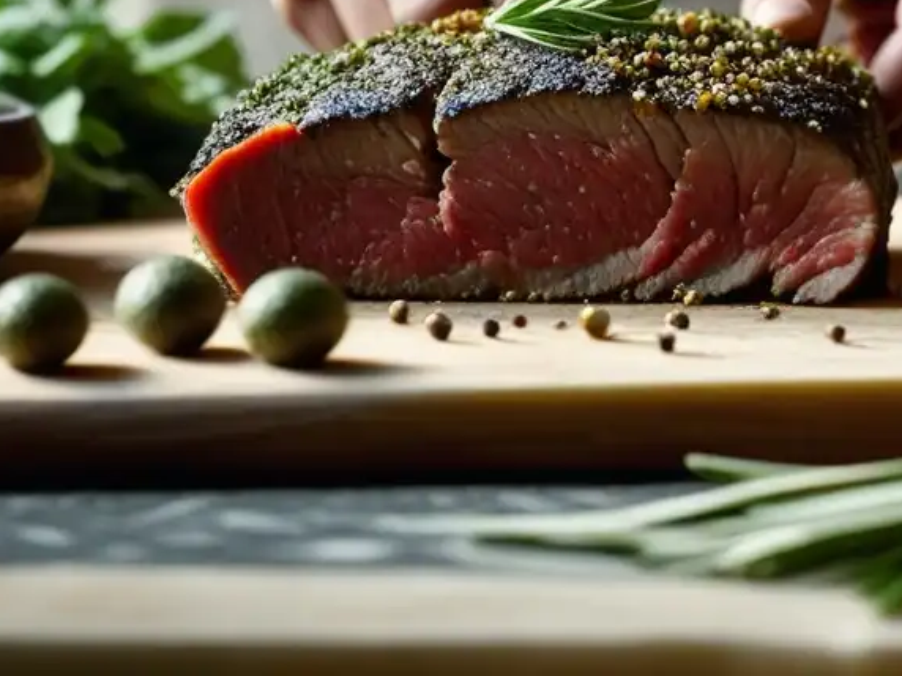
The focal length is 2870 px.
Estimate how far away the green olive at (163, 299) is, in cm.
60.9
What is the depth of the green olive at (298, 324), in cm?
59.6
